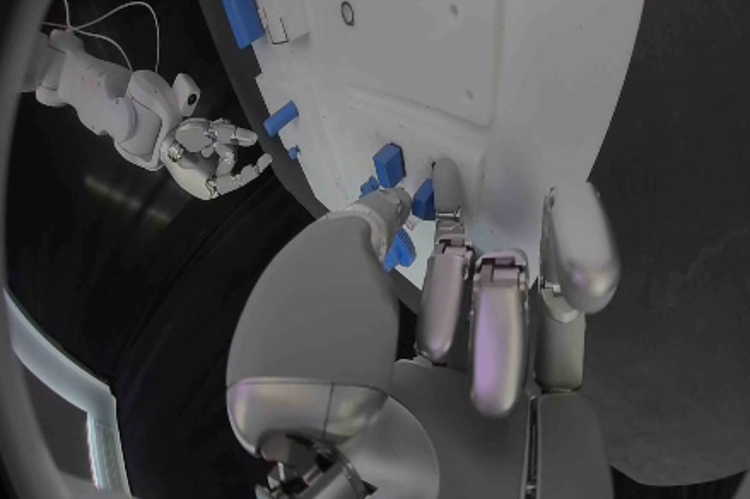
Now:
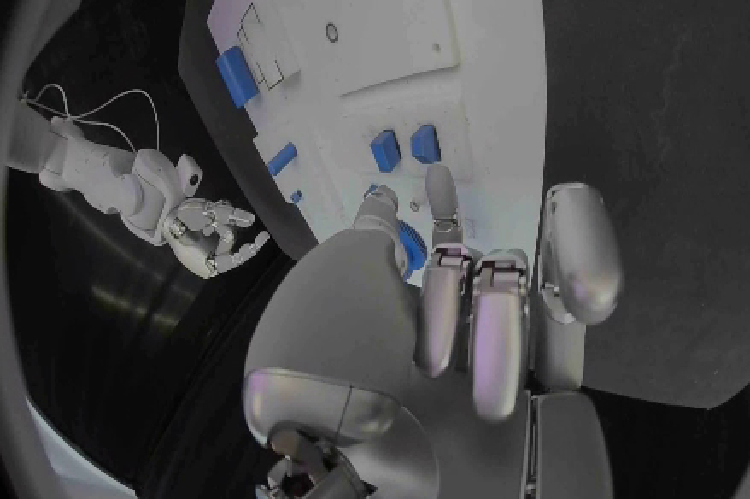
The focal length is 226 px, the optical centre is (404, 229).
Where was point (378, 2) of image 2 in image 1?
[408, 6]
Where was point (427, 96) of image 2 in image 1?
[446, 134]
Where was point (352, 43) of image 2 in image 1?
[370, 37]
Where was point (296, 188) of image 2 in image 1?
[295, 144]
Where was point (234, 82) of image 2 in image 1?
[239, 21]
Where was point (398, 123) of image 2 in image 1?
[408, 145]
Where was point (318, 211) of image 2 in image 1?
[316, 172]
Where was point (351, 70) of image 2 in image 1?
[364, 66]
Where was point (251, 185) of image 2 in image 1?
[253, 112]
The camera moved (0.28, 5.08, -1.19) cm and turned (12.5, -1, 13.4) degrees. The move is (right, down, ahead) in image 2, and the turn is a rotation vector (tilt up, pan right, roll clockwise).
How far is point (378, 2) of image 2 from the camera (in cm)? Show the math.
Match in image 1: (408, 6)
Lens distortion: small
Corrected for the turn = (408, 6) rotated by (-12.5, 1, -13.4) degrees = (373, 91)
Disparity in y = 91 − 2 = 89 px
Pixels from centre = 91 − 229 = -138 px
Depth = (focal length × move down − pixels from centre × move ahead) / disparity = (226 × 5.08 − (-138) × (-1.19)) / 89 = (1148.08 − 164.22) / 89 = 983.86 / 89 = 11.1 cm
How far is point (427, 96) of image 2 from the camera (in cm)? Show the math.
Match in image 1: (446, 134)
Lens distortion: too large to triangulate
Estimated depth ≈ 14.0 cm
